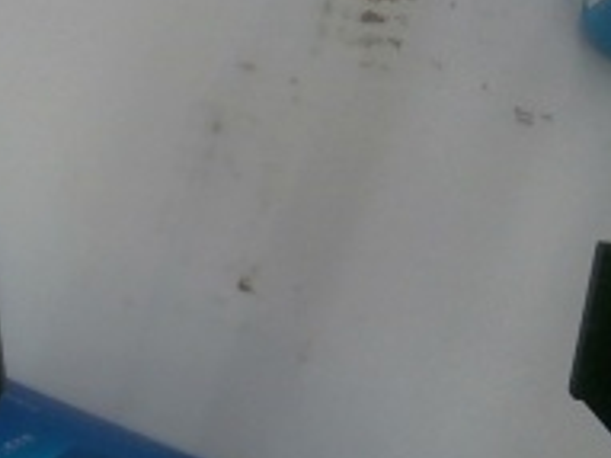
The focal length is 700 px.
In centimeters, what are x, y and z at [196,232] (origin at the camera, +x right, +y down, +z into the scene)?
(-5.2, 0.2, 32.6)

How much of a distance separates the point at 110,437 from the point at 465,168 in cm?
20.0

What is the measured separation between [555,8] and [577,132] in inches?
2.18

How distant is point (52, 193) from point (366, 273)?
6.18 inches

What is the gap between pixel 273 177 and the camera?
325 mm

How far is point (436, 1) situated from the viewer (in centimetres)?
32.3

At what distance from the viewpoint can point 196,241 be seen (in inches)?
12.85

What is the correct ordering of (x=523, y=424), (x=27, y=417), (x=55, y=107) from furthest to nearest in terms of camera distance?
(x=55, y=107) > (x=523, y=424) > (x=27, y=417)

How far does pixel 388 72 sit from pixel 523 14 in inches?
2.43

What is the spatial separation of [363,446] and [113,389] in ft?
0.40

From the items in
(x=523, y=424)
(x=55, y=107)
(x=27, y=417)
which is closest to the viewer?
(x=27, y=417)

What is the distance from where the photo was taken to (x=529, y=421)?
31.3cm

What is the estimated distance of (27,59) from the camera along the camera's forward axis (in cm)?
33.6

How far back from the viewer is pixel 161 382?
1.066ft

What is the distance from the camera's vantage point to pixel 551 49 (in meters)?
0.32

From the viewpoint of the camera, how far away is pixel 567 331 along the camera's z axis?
313mm

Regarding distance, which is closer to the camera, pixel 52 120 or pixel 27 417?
pixel 27 417

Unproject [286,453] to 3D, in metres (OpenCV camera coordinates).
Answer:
(-0.010, 0.104, 0.319)

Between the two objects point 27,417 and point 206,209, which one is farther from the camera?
point 206,209

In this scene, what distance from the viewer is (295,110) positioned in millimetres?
325

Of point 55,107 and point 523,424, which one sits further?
point 55,107

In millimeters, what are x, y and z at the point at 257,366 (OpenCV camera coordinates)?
(-23, 64, 322)
